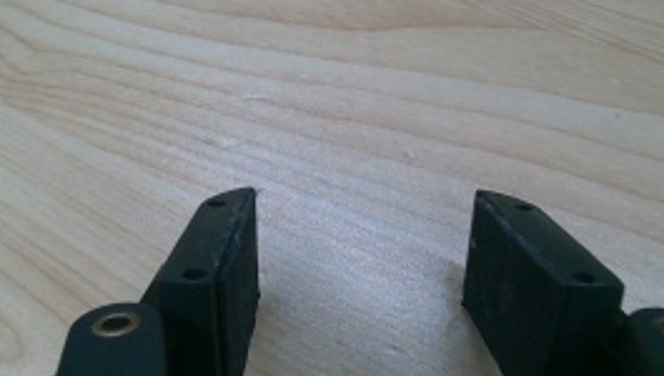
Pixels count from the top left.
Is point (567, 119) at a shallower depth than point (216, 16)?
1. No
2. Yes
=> 2. Yes
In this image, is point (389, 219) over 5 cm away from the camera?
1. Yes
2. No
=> 1. Yes
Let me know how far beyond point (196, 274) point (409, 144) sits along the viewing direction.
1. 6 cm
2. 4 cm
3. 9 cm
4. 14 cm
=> 1. 6 cm
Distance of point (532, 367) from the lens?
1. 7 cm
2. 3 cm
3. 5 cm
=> 1. 7 cm
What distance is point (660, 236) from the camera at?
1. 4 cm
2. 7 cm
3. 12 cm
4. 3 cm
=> 3. 12 cm
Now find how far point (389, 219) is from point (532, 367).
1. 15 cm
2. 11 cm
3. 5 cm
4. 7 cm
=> 3. 5 cm
